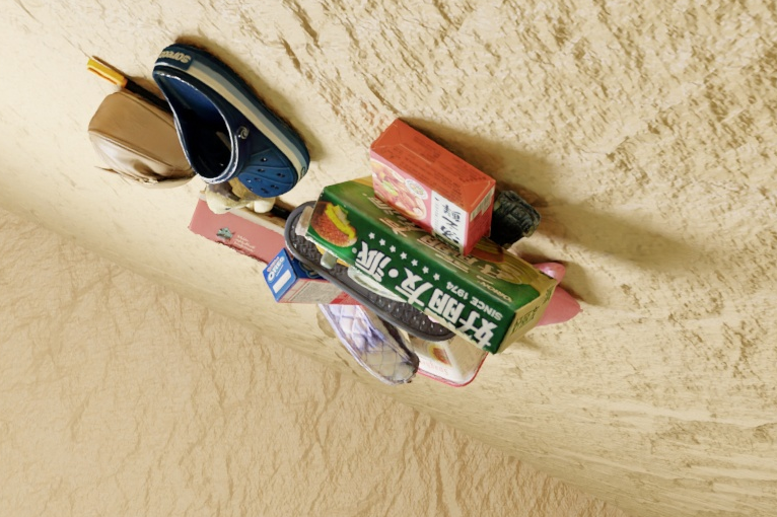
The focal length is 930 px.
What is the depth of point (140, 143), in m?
1.127
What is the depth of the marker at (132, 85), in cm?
111.4
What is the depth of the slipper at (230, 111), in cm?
99.4
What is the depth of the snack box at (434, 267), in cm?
95.0
